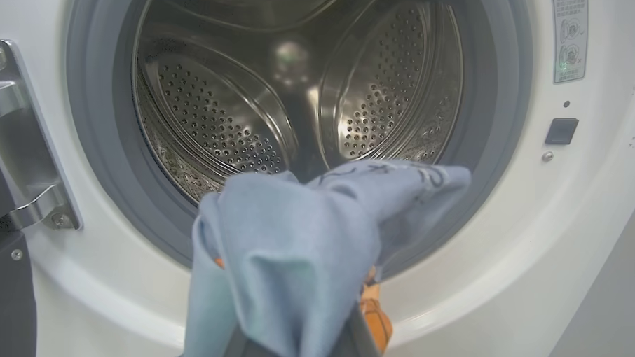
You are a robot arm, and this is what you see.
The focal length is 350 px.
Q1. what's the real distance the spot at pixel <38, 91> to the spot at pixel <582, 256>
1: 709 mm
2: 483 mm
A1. 2

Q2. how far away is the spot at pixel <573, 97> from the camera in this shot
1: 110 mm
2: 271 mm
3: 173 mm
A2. 2

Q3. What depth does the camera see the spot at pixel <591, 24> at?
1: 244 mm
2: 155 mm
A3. 1

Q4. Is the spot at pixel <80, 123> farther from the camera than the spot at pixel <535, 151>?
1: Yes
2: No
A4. 2

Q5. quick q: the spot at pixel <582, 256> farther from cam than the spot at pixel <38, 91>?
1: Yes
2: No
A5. 1

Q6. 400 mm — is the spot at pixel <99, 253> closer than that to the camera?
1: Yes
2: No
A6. 1

